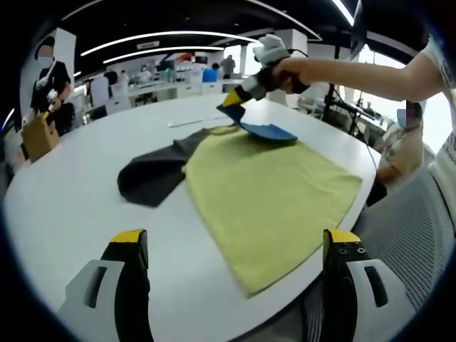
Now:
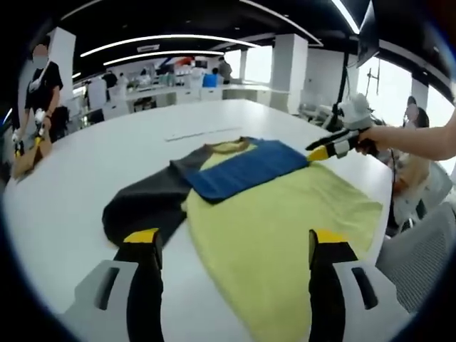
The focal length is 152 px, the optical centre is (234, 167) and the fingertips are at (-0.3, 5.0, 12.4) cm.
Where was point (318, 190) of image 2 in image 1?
[300, 162]
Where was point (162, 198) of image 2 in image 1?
[167, 163]
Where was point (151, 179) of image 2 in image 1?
[158, 151]
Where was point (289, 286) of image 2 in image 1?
[273, 238]
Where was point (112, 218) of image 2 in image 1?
[125, 179]
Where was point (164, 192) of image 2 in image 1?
[169, 159]
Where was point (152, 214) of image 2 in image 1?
[158, 176]
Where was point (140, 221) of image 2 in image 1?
[147, 183]
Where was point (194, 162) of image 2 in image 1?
[193, 141]
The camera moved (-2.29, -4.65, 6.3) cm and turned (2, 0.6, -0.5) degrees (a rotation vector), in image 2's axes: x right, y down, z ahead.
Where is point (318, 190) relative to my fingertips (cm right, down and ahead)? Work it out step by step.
Same point in image 1: (300, 162)
Lens distortion: too large to triangulate
Estimated depth ≈ 28.4 cm
Right of the camera ≈ 18.0 cm
Down from the camera ≈ 4.8 cm
Offset = (right, down, depth) - fingertips = (18.0, 4.8, 28.4) - (-0.3, 5.0, 12.4) = (18.3, -0.2, 16.0) cm
Would the fingertips close on that exact spot? no
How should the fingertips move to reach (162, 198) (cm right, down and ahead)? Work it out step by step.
Same point in image 1: (167, 163)
Lens distortion: too large to triangulate
Estimated depth ≈ 21.4 cm
Right of the camera ≈ -11.2 cm
Down from the camera ≈ 4.8 cm
Offset = (right, down, depth) - fingertips = (-11.2, 4.8, 21.4) - (-0.3, 5.0, 12.4) = (-10.9, -0.2, 9.0) cm
Would the fingertips close on that exact spot? no
